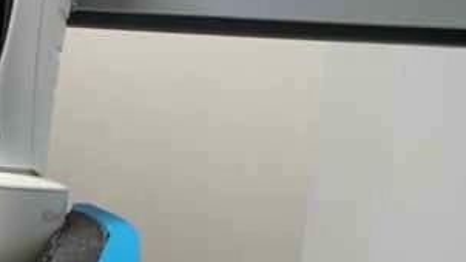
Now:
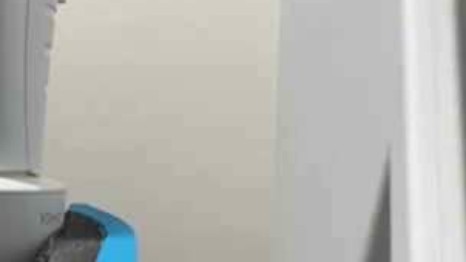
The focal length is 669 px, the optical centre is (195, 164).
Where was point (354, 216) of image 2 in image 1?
out of view
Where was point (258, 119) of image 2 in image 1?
[296, 128]
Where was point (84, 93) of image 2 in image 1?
[104, 84]
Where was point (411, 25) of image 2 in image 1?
out of view
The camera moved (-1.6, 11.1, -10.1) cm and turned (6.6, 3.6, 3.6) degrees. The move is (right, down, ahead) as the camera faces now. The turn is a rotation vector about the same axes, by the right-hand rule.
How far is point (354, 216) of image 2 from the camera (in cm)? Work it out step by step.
Same point in image 1: out of view, so can't triangulate
Estimated depth ≈ 41.8 cm
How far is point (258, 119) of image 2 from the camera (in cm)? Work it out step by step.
Same point in image 1: (296, 128)
Lens distortion: small
Without the rotation = (296, 128) rotated by (-6.6, -3.6, -3.6) degrees = (253, 200)
Disparity in y = 200 − 119 = 81 px
Pixels from centre = 200 − 164 = 36 px
Depth = (focal length × move down − pixels from centre × move ahead) ÷ disparity = (669 × 11.1 − 36 × (-10.1)) ÷ 81 = (7425.9 − (-363.6)) ÷ 81 = 7789.5 ÷ 81 = 96.2 cm
